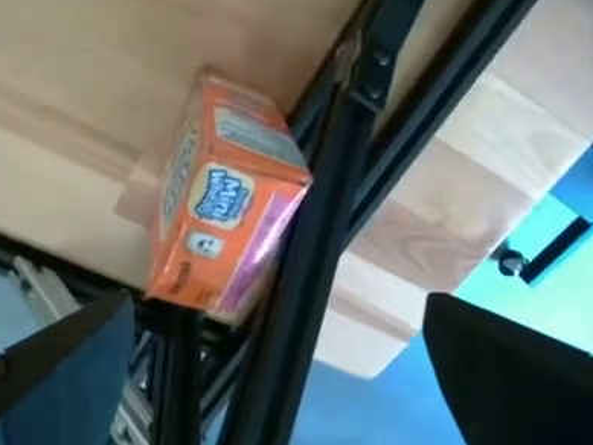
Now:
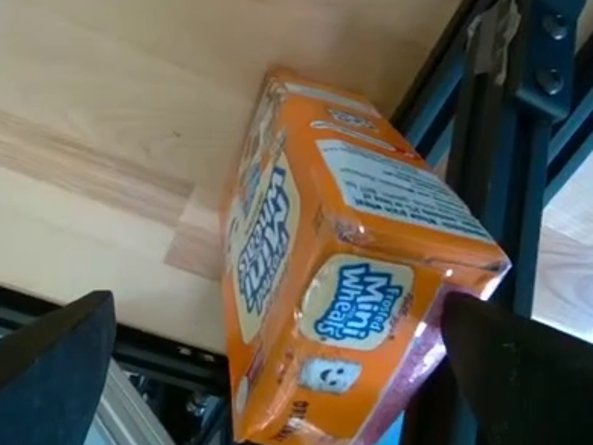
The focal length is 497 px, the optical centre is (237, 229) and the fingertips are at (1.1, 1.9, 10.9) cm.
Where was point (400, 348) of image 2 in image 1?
[248, 232]
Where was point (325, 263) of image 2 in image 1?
[201, 168]
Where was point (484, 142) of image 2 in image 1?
[330, 125]
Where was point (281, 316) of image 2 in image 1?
[179, 211]
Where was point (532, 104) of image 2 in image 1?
[361, 103]
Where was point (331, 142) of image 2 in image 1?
[223, 109]
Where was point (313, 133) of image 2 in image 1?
[214, 103]
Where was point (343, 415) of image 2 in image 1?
[220, 276]
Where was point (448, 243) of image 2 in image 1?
[276, 166]
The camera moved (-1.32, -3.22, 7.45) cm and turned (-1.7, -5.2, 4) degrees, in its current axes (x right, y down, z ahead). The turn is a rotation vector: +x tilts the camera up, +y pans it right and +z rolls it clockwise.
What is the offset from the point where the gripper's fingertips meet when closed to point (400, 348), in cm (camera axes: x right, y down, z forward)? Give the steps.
Same point in image 1: (248, 232)
Lens distortion: small
With the camera's turn undone = (248, 232) rotated by (1.7, 5.2, -4) degrees = (293, 215)
Parallax in y = 215 − 348 = -133 px
Pixels from centre = 215 − 229 = -14 px
Depth = (focal length × move down − pixels from centre × move ahead) ÷ parallax = (497 × (-3.22) − (-14) × 7.45) ÷ (-133) = (-1600.34 − (-104.3)) ÷ (-133) = -1496.04 ÷ (-133) = 11.2 cm
Right of the camera = (x − centre x) × depth ÷ focal length = (400 − 237) × 11.2 ÷ 497 = 3.7 cm
Down from the camera = (y − centre y) × depth ÷ focal length = (348 − 229) × 11.2 ÷ 497 = 2.7 cm
Offset = (right, down, depth) − fingertips = (3.7, 2.7, 11.2) − (1.1, 1.9, 10.9) = (2.6, 0.8, 0.3) cm
If I closed now, would that point be between the fingertips? maybe
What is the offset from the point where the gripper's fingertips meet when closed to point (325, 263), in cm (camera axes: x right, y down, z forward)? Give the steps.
Same point in image 1: (201, 168)
Lens distortion: small
With the camera's turn undone = (201, 168) rotated by (1.7, 5.2, -4) degrees = (241, 154)
Parallax in y = 154 − 263 = -109 px
Pixels from centre = 154 − 229 = -75 px
Depth = (focal length × move down − pixels from centre × move ahead) ÷ parallax = (497 × (-3.22) − (-75) × 7.45) ÷ (-109) = (-1600.34 − (-558.75)) ÷ (-109) = -1041.59 ÷ (-109) = 9.6 cm
Right of the camera = (x − centre x) × depth ÷ focal length = (325 − 237) × 9.6 ÷ 497 = 1.7 cm
Down from the camera = (y − centre y) × depth ÷ focal length = (263 − 229) × 9.6 ÷ 497 = 0.7 cm
Offset = (right, down, depth) − fingertips = (1.7, 0.7, 9.6) − (1.1, 1.9, 10.9) = (0.6, -1.2, -1.3) cm
If I closed now, would that point be between the fingertips? maybe
